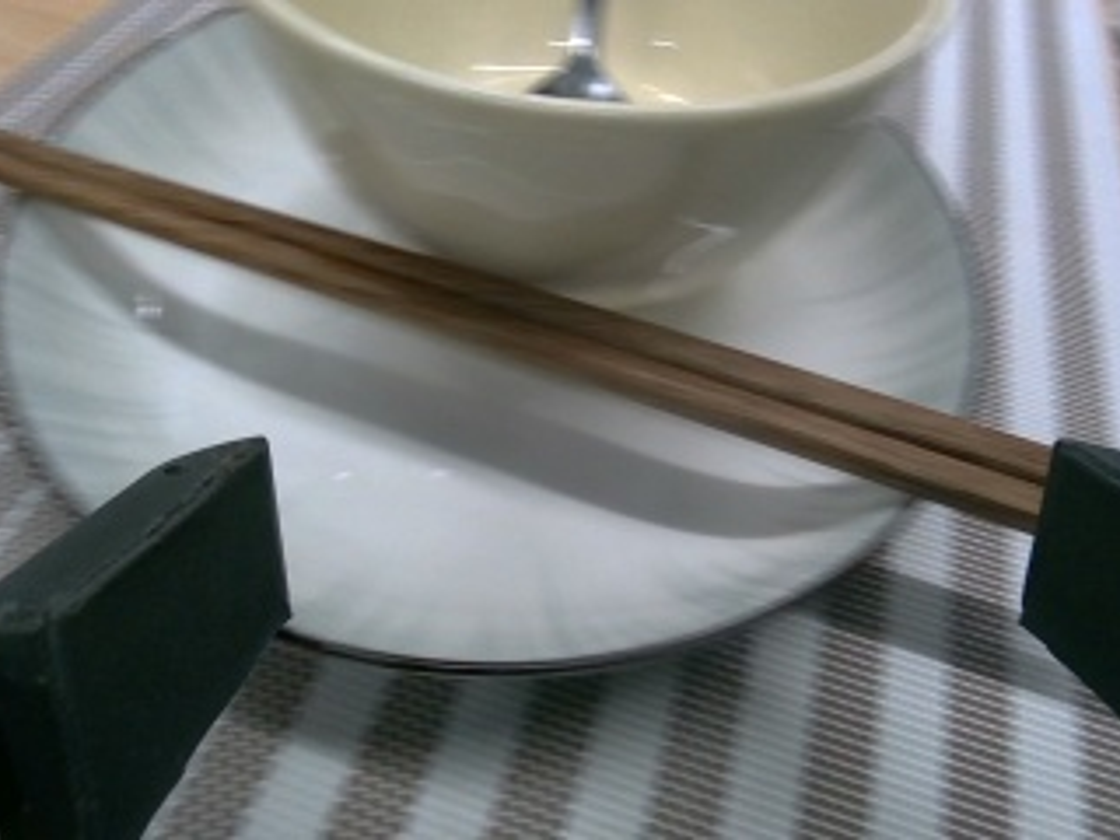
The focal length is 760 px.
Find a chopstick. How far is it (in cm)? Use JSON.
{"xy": [866, 432], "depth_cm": 11.5}
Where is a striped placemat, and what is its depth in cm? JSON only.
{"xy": [880, 719], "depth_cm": 12.7}
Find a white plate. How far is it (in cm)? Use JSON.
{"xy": [537, 530], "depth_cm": 13.4}
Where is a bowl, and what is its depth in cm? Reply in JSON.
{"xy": [582, 197], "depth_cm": 10.7}
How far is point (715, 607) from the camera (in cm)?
10.9
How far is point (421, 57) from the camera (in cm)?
17.5
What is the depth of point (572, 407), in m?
0.150
